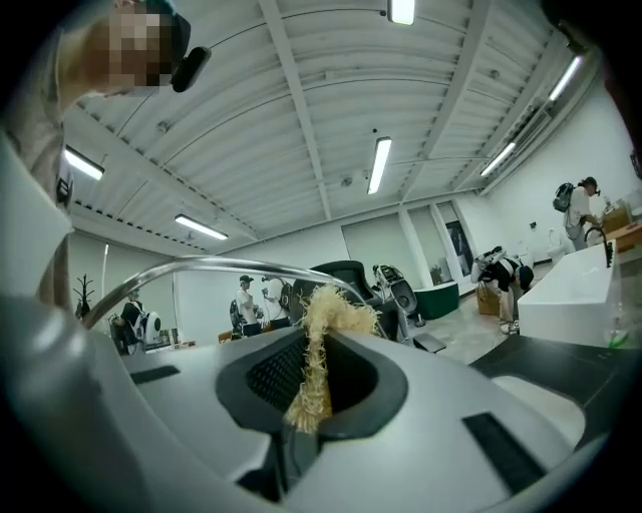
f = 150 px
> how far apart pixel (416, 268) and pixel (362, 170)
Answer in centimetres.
Best guess: 258.9 cm.
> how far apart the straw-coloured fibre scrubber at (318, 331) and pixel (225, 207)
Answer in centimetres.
Best guess: 314.0 cm.
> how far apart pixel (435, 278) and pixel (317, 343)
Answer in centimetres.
Best guess: 428.9 cm.
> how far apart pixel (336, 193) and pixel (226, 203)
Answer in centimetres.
Best guess: 213.3 cm.
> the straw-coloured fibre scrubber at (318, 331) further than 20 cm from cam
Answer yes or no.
No
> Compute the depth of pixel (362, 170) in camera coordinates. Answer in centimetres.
It's roughly 241.2 cm from the lens.
